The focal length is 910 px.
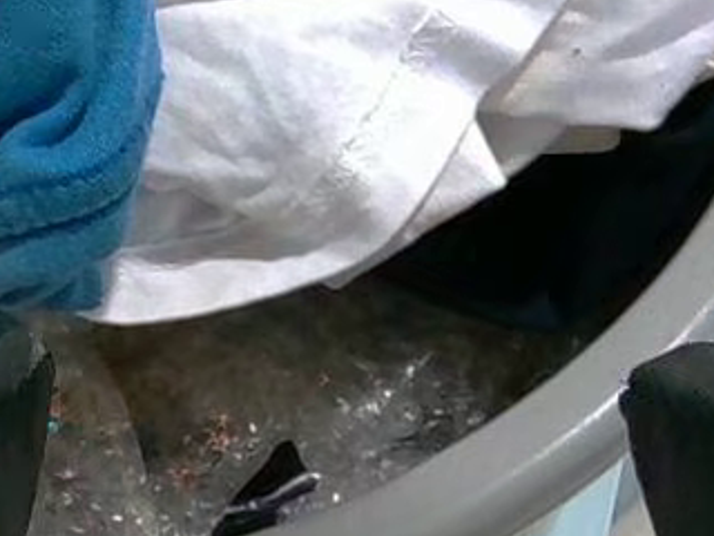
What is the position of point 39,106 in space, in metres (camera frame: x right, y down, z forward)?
(-0.044, -0.022, 0.122)

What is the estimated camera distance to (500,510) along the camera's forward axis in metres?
0.13

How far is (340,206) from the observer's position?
15.2cm

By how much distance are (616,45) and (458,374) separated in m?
0.09

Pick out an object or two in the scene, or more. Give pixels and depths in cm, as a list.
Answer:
- grey basket (483,503): 13.2 cm

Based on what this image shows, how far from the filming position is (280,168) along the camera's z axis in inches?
5.81

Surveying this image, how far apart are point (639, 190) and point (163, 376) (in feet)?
0.35

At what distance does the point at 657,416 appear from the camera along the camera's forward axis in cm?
9.8

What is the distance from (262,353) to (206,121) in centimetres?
7.7

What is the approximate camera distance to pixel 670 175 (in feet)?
0.61

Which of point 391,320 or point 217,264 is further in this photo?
point 391,320

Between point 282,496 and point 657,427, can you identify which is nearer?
point 657,427

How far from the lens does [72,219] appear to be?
0.416 feet

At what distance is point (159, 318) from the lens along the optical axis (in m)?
0.16

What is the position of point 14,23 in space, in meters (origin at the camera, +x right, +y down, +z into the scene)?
(-0.044, -0.031, 0.115)

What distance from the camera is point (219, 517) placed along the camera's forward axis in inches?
7.65

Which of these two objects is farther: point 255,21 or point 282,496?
point 282,496

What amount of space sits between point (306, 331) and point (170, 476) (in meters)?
0.05
